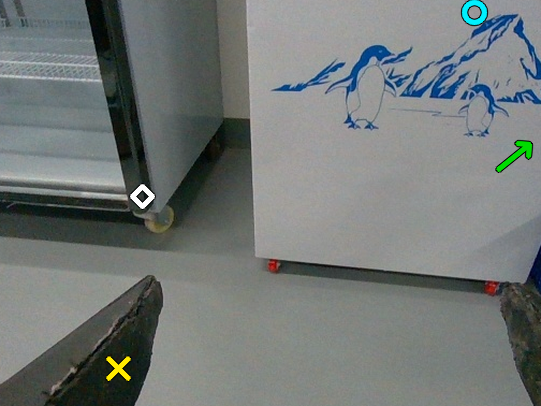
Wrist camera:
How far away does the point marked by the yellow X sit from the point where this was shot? Roughly 8.2 cm.
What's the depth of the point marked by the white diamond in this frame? Roughly 85.4 cm.
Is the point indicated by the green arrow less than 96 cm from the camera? Yes.
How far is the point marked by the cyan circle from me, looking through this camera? Roughly 57.3 cm.
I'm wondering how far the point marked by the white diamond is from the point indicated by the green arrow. Roughly 69.3 cm.
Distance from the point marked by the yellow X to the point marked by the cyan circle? Roughly 65.1 cm.
